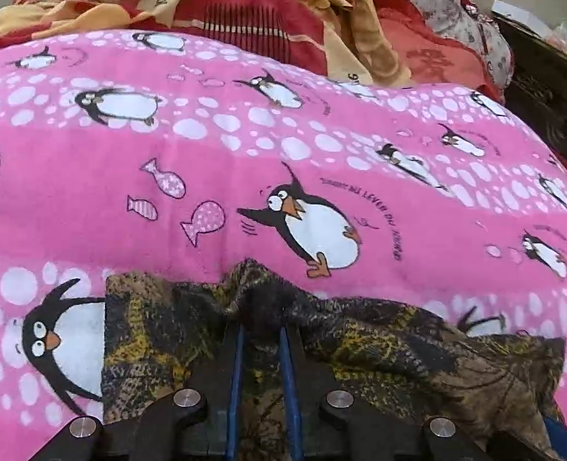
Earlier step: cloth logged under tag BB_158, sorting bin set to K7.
> Which would the camera see as farther away: the spot at (127, 22) or the spot at (436, 174)?
The spot at (127, 22) is the more distant one.
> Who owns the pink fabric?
The photo can't tell me that.
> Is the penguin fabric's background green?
No, it's pink.
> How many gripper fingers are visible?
Two gripper fingers are visible.
> If you measured from the camera, would the spot at (26, 452) or the small brown-and-yellow patterned garment at (455, 369) be closer?
The closer one is the spot at (26, 452).
> From the camera, how far is the pink penguin-print blanket at (209, 162)?
Estimated at 14.8 cm.
> The spot at (41, 337) and the spot at (473, 331): which is further from the camera?
The spot at (473, 331) is more distant.
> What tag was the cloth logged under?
BB_158
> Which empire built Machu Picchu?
The Inca Empire built Machu Picchu.
